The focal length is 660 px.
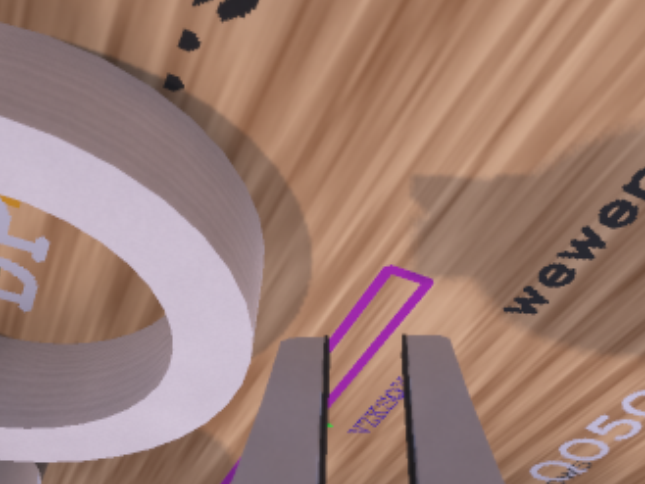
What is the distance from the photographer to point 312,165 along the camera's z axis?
0.135 m

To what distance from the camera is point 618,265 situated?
0.501ft

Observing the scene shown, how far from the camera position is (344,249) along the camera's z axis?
5.98 inches

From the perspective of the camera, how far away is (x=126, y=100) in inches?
4.60

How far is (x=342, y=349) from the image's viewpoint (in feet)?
0.587

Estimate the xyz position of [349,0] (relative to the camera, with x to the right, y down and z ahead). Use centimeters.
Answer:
(0.5, -4.1, 11.0)

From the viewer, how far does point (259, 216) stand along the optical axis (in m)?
0.145

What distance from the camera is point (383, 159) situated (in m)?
0.133

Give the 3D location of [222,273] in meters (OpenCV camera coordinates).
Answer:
(-0.018, 0.006, 0.123)

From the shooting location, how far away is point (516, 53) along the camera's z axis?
0.115 m

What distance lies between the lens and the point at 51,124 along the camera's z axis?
104 mm

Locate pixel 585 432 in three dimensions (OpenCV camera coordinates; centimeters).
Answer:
(8.4, 6.0, 20.7)
